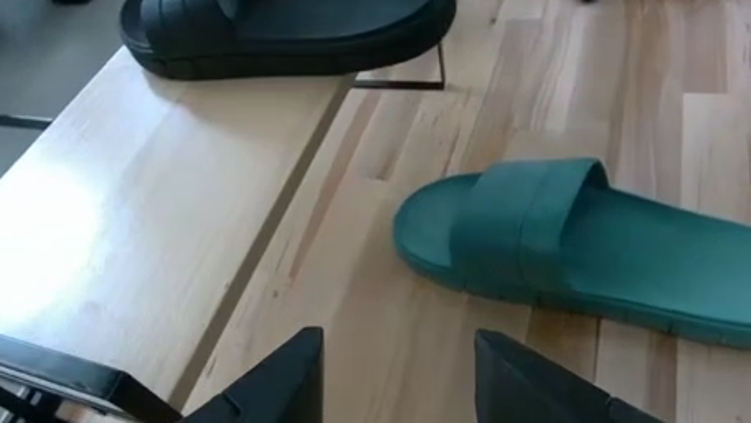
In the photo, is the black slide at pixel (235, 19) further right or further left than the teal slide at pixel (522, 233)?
left
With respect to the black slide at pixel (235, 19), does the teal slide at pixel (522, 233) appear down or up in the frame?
down
